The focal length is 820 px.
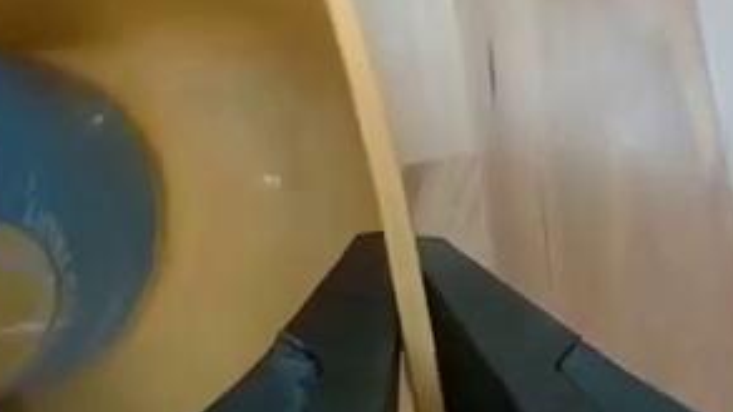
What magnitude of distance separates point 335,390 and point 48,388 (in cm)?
11.1

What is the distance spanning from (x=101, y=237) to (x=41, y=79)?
0.091 ft

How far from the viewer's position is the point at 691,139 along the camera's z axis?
0.480 ft

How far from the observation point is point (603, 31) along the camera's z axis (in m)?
0.148

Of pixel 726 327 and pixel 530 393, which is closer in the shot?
pixel 530 393

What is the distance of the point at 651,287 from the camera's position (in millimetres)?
148

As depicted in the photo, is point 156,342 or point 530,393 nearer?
point 530,393

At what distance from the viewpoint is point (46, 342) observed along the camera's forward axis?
126 mm

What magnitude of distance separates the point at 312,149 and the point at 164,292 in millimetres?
40

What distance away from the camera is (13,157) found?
0.111 meters

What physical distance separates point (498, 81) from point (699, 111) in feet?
0.117

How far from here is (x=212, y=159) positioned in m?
0.156

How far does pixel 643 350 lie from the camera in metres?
0.148

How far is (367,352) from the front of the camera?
0.240 ft

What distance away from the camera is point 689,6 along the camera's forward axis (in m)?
0.146

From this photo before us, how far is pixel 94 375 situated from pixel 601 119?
10.7 centimetres

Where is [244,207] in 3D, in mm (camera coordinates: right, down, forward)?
(-23, 0, 155)

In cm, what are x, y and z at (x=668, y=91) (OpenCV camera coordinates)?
(5.4, -2.1, 14.7)

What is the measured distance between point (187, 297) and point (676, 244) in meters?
0.090

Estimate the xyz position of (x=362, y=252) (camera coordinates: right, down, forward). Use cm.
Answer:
(-0.1, 0.5, 10.0)

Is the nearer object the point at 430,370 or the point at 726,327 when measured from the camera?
the point at 430,370
